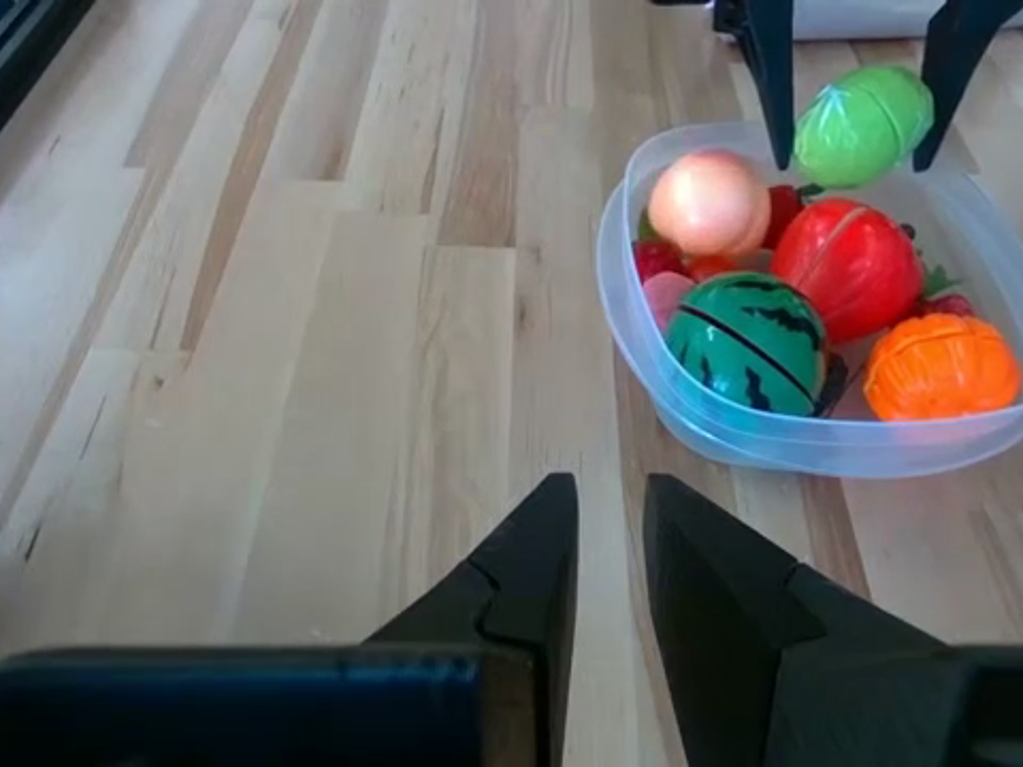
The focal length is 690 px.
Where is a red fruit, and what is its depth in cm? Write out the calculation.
Position in the image: (847, 260)
Edge pixels: (802, 209), (897, 318)
Apparent size = sqrt((897 - 802)^2 + (318 - 209)^2) = 145 px
True size: about 5.6 cm
Distance from the camera = focal length * true size / apparent size = 690 * 5.6 / 145 = 26.6 cm
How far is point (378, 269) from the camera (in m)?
0.321
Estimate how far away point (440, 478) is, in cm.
26.4
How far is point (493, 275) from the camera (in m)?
0.323
